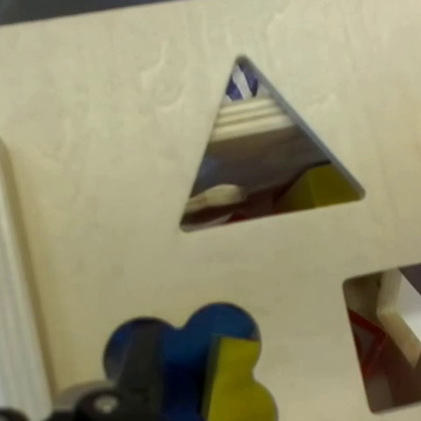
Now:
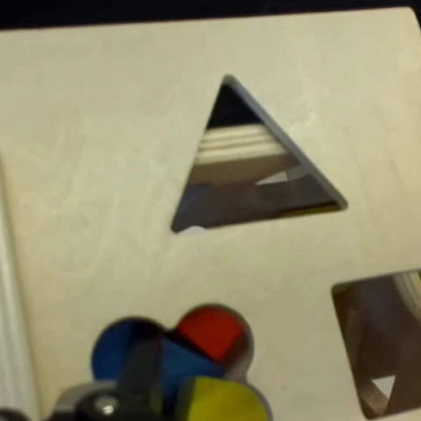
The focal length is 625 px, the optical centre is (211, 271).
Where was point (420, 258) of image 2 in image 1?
moved
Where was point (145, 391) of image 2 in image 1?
on the gripper
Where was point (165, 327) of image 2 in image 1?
moved
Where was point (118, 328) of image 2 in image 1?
moved
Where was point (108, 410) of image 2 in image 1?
on the gripper
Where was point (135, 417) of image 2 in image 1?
on the gripper
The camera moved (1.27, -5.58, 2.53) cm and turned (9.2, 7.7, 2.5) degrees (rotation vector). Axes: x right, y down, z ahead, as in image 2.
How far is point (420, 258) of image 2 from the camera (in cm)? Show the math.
Match in image 1: it moved, so can't triangulate
Depth ≈ 16.5 cm
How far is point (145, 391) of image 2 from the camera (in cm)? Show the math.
Match in image 1: it moves with the camera, so can't triangulate
Depth ≈ 12.4 cm
